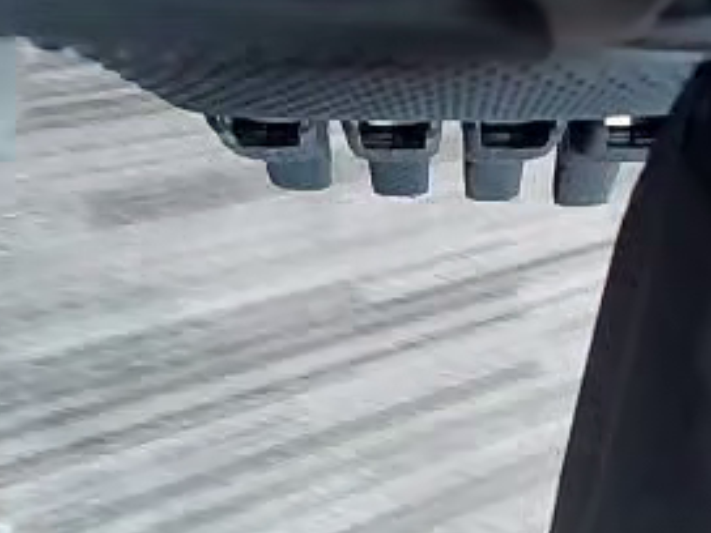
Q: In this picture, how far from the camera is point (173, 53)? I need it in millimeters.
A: The camera is 75 mm from point (173, 53).
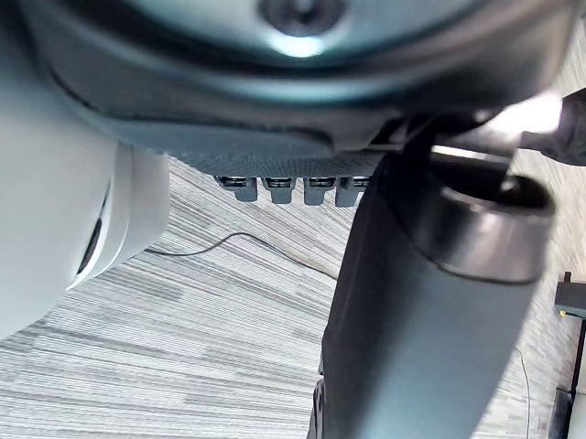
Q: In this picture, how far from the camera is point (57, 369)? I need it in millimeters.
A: The camera is 511 mm from point (57, 369).
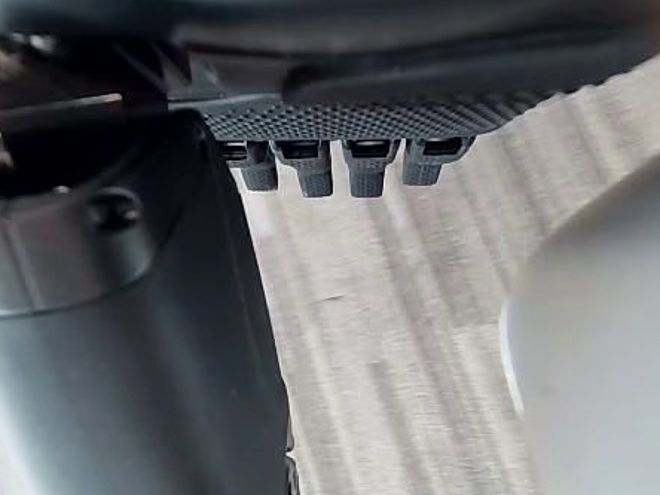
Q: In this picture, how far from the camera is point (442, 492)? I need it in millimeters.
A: The camera is 584 mm from point (442, 492).
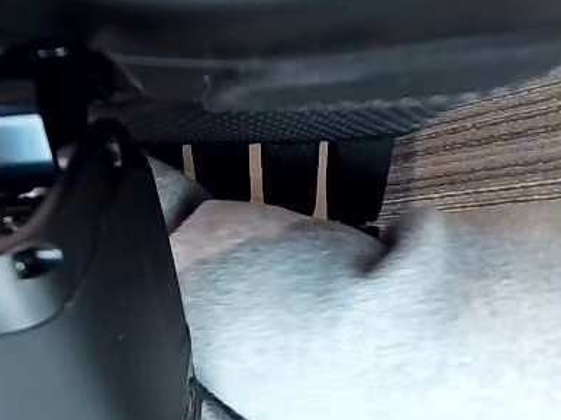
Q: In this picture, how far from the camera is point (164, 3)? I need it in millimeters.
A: The camera is 46 mm from point (164, 3).
